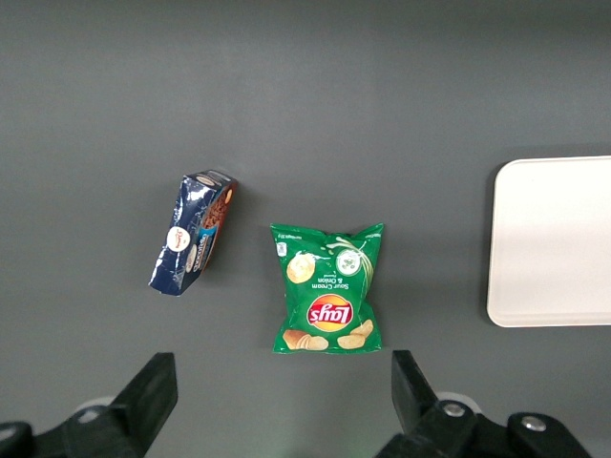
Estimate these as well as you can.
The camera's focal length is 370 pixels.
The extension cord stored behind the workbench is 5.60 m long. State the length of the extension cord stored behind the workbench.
5.60 m
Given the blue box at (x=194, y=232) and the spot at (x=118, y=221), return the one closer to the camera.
blue box at (x=194, y=232)
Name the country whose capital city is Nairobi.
Nairobi is the capital city of Kenya.
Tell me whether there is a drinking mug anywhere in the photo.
No, there is no drinking mug in the photo.
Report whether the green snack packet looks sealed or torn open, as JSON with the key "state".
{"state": "sealed"}
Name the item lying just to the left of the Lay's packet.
A dark blue box with cookies pictured on it lies just to the left of the Lay's packet.
